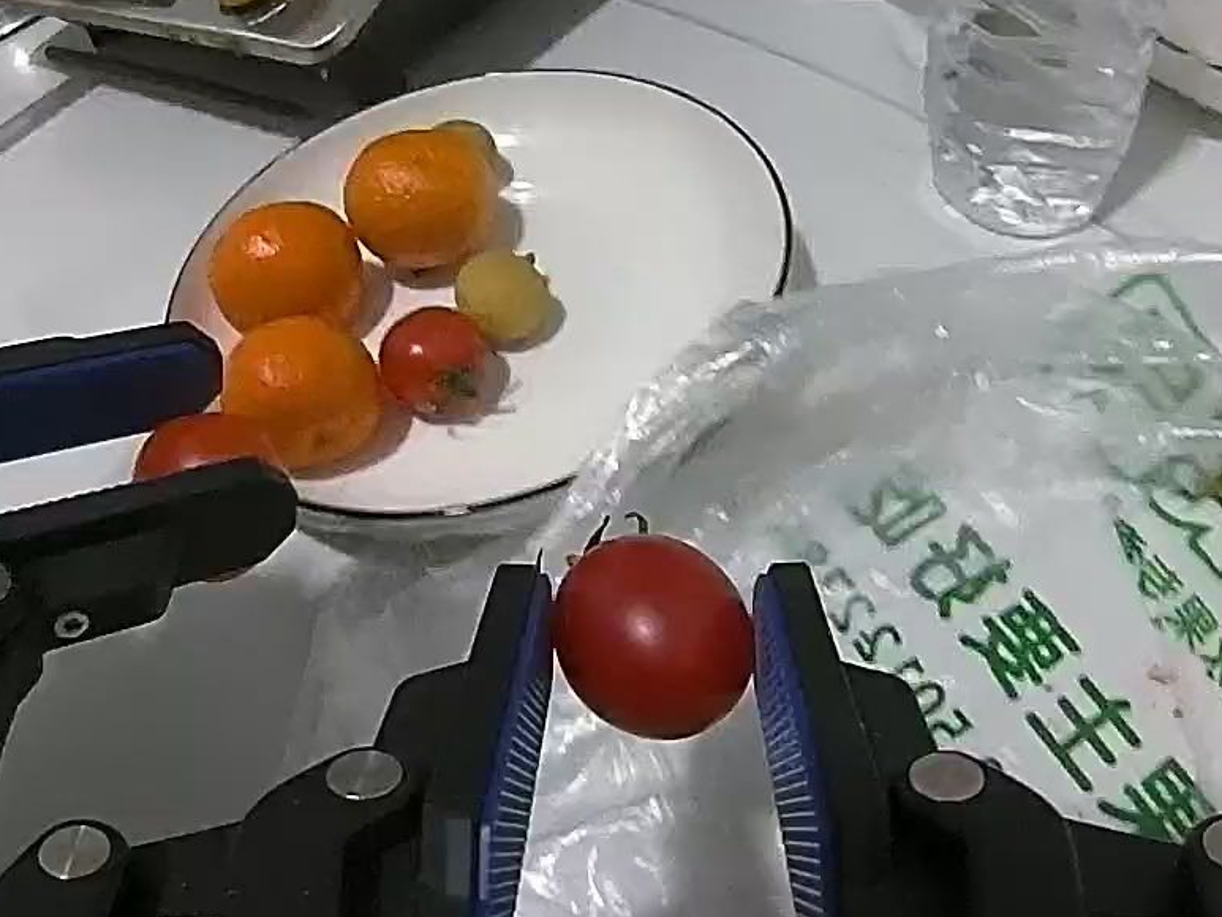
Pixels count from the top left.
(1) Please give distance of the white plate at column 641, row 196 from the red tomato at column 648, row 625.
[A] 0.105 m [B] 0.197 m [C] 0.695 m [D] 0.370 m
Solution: B
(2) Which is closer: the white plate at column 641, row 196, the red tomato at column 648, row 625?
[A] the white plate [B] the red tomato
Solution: B
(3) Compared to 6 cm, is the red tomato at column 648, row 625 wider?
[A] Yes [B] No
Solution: B
